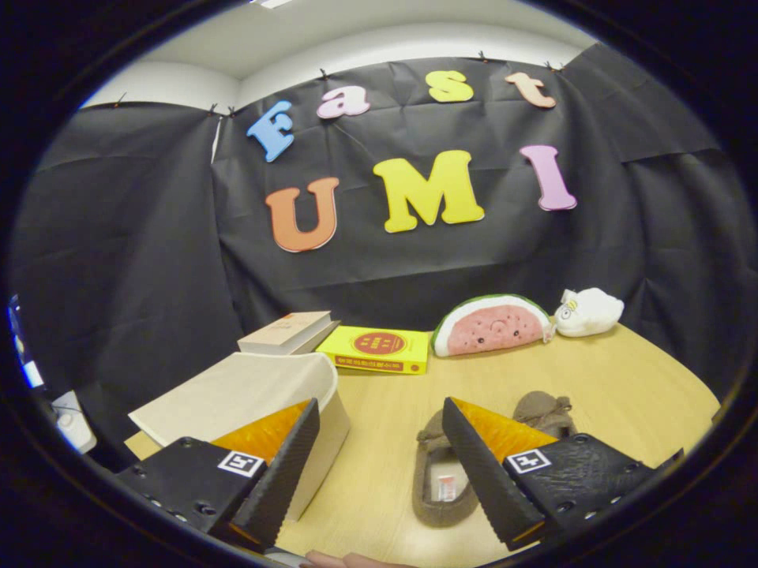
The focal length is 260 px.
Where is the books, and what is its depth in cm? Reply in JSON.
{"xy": [341, 339], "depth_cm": 62.0}
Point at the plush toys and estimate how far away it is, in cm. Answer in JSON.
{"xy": [523, 319], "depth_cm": 54.4}
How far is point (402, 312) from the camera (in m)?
0.92
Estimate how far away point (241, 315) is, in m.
1.04
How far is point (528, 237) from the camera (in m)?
0.78
